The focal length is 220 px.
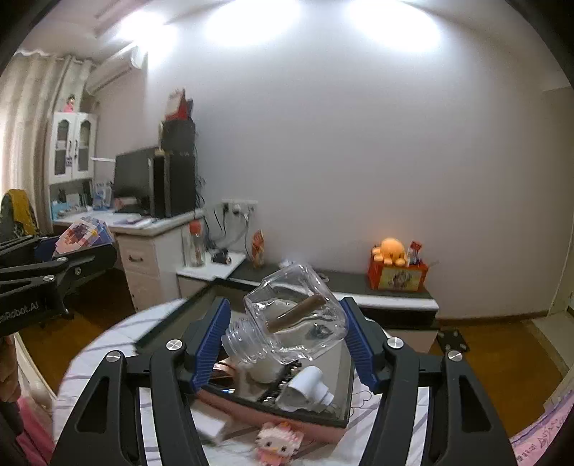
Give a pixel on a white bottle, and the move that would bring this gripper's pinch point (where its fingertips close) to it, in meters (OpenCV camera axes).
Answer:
(305, 391), offset (0.023, 0.116, 0.066)

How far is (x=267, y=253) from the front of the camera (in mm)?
1407

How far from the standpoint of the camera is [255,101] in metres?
1.129

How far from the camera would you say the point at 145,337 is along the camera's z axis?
0.242 m

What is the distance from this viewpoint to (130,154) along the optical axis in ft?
4.018

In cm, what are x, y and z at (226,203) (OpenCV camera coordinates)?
(-35.6, -26.8, 135.0)

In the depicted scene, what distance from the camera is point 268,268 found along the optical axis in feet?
4.345

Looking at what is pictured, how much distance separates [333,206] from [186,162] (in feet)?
2.969

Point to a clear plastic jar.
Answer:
(298,323)

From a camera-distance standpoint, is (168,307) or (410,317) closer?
(168,307)

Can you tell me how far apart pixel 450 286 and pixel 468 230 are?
16.52 inches

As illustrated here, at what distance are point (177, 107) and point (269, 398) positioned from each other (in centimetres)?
136.6

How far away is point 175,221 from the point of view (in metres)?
1.090

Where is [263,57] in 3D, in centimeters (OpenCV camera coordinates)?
(-12.3, -119.1, 102.1)

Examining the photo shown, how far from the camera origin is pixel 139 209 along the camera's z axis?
49.85 inches

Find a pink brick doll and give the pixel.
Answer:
(280, 441)

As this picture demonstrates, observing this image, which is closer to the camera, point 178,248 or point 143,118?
point 178,248

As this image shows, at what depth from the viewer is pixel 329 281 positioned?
1.200 m

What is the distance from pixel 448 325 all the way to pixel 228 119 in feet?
7.042

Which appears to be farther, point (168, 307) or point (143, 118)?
point (143, 118)
